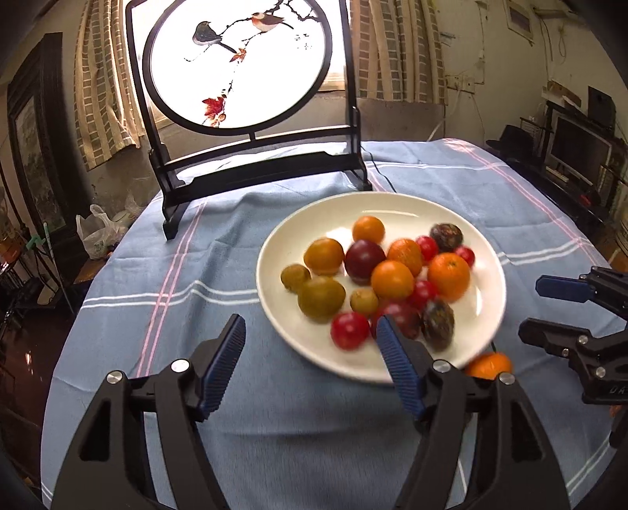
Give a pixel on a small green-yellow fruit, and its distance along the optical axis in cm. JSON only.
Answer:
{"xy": [293, 276], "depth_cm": 22.4}

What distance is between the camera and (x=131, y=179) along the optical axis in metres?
0.952

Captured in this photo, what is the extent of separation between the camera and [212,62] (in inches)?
9.89

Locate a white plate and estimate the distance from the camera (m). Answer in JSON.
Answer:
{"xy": [393, 200], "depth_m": 0.311}

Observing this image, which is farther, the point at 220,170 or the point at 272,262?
the point at 220,170

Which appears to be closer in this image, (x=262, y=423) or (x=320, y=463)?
(x=320, y=463)

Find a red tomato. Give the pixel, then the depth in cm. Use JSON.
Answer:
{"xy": [465, 254], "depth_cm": 21.3}

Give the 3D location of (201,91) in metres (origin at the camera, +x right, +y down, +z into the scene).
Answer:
(-0.168, -0.255, 0.277)

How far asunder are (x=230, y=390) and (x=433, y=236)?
10.15 inches

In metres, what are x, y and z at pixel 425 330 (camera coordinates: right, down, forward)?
(0.084, 0.053, 0.158)

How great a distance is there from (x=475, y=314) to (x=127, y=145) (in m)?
1.166

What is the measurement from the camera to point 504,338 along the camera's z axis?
167mm

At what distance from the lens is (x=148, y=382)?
0.066 meters

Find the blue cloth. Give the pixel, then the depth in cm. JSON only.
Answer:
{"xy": [196, 274], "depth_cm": 26.2}

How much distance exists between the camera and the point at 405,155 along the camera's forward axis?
512 millimetres

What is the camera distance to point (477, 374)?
128 mm

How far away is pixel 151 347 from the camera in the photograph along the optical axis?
20.0 centimetres

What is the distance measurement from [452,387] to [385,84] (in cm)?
97.5

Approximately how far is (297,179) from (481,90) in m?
1.222

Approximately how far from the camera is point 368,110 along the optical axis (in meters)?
0.921

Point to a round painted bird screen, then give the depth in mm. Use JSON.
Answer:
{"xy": [236, 66], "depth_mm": 266}

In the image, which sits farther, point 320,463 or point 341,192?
point 341,192
